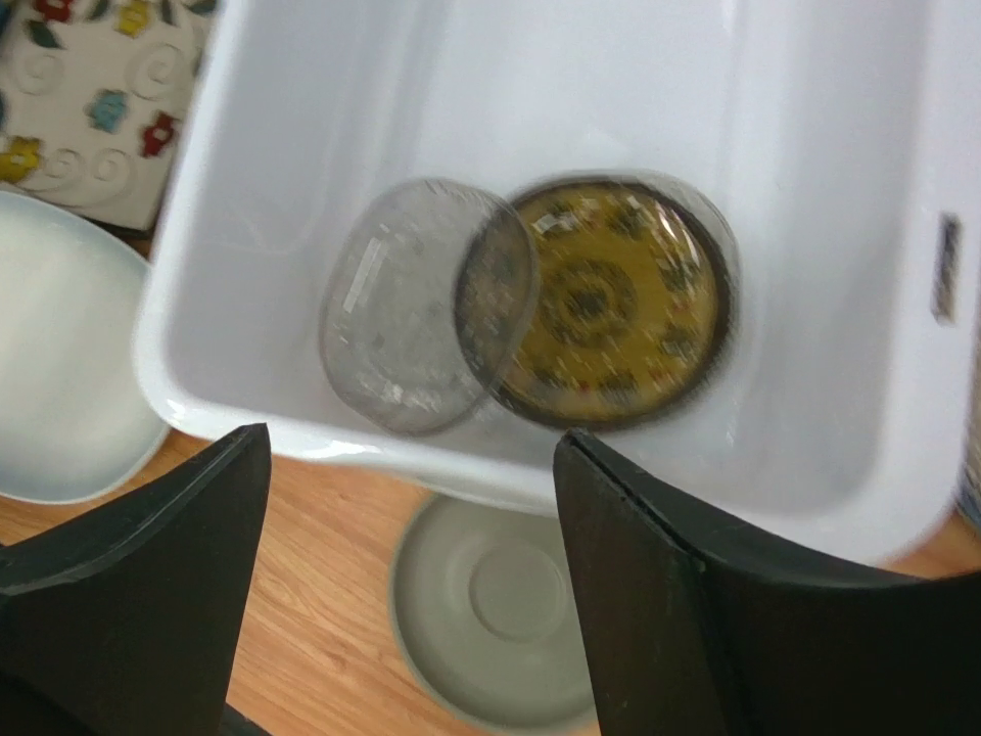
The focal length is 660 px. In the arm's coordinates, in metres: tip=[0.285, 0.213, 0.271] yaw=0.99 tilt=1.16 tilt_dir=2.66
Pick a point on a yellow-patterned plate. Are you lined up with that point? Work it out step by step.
Yellow-patterned plate: at (625, 338)
Going straight down, the gripper lands at: (477, 481)
Gap right in the picture: about 0.068 m
Gap up in the picture: about 0.085 m
Picture right, in the arm's axes = (cos(yaw), sin(yaw)) = (cos(0.99), sin(0.99)) = (0.549, 0.836)
Picture up, in the arm's axes = (-sin(yaw), cos(yaw)) = (-0.836, 0.549)
Move = gap right * picture right + gap up * picture up = 0.068 * (0.549, 0.836) + 0.085 * (-0.836, 0.549) = (-0.034, 0.104) m
Goal = tip + move = (0.285, 0.213) + (-0.034, 0.104) = (0.251, 0.317) m
Length of the move = sqrt((-0.034)^2 + 0.104^2) = 0.109 m
Lined up (within 0.02 m)? 0.109 >= 0.02, so no
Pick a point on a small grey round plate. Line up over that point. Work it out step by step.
Small grey round plate: at (484, 614)
Going straight down, the gripper lands at: (477, 481)
Gap right in the picture: about -0.020 m
Gap up in the picture: about -0.063 m
Picture right, in the arm's axes = (cos(yaw), sin(yaw)) = (cos(0.99), sin(0.99)) = (0.549, 0.836)
Picture up, in the arm's axes = (-sin(yaw), cos(yaw)) = (-0.836, 0.549)
Move = gap right * picture right + gap up * picture up = -0.020 * (0.549, 0.836) + (-0.063) * (-0.836, 0.549) = (0.042, -0.051) m
Goal = tip + move = (0.285, 0.213) + (0.042, -0.051) = (0.327, 0.162) m
Length of the move = sqrt(0.042^2 + (-0.051)^2) = 0.066 m
Already lined up (within 0.02 m)? 0.066 >= 0.02, so no
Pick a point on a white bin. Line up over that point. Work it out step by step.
White bin: at (802, 103)
Going straight down, the gripper lands at: (477, 481)
Gap right in the picture: about 0.177 m
Gap up in the picture: about 0.215 m
Picture right, in the arm's axes = (cos(yaw), sin(yaw)) = (cos(0.99), sin(0.99)) = (0.549, 0.836)
Picture up, in the arm's axes = (-sin(yaw), cos(yaw)) = (-0.836, 0.549)
Move = gap right * picture right + gap up * picture up = 0.177 * (0.549, 0.836) + 0.215 * (-0.836, 0.549) = (-0.083, 0.266) m
Goal = tip + move = (0.285, 0.213) + (-0.083, 0.266) = (0.202, 0.479) m
Length of the move = sqrt((-0.083)^2 + 0.266^2) = 0.279 m
Already lined up (within 0.02 m)? 0.279 >= 0.02, so no
